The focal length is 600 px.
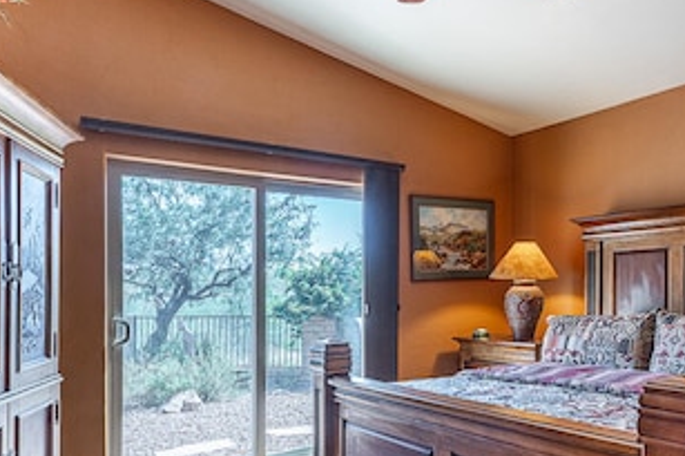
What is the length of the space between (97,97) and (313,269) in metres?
1.57

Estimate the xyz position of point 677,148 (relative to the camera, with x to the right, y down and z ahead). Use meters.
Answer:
(2.22, -0.55, 3.68)

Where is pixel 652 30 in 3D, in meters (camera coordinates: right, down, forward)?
(1.74, -1.11, 3.19)

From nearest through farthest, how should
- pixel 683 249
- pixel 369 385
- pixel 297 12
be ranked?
pixel 369 385 < pixel 683 249 < pixel 297 12

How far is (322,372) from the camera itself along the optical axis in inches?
115

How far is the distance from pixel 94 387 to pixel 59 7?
2045 mm

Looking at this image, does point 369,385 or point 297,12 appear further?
point 297,12

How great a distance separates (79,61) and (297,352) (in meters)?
2.08

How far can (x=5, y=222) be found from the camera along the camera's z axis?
2.71 meters

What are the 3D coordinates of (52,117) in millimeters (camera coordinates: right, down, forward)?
(-1174, -440, 3017)

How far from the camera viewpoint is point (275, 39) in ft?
14.1

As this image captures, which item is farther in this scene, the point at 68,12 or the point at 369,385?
the point at 68,12

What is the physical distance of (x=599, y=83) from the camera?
391cm

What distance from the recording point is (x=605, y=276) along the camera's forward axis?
3902 millimetres

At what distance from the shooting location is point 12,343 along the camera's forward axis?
272cm

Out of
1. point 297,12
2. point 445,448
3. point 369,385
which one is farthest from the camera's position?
point 297,12

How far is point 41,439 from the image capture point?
3.03m

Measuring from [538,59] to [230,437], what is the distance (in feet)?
10.3

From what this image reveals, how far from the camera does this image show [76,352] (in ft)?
12.0

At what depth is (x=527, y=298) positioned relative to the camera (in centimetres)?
415

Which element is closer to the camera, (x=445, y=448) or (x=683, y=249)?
(x=445, y=448)

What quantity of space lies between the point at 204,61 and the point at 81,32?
62cm

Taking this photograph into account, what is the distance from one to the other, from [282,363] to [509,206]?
228cm
